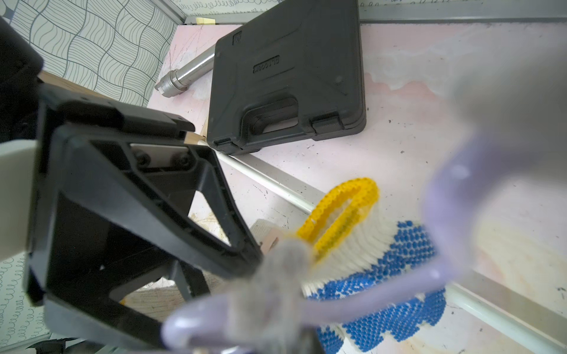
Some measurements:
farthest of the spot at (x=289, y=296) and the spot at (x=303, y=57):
the spot at (x=303, y=57)
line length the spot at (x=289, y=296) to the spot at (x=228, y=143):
24.7 centimetres
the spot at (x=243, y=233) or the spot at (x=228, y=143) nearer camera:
the spot at (x=243, y=233)
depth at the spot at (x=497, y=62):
19.8 centimetres
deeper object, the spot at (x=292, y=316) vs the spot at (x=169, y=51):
the spot at (x=169, y=51)
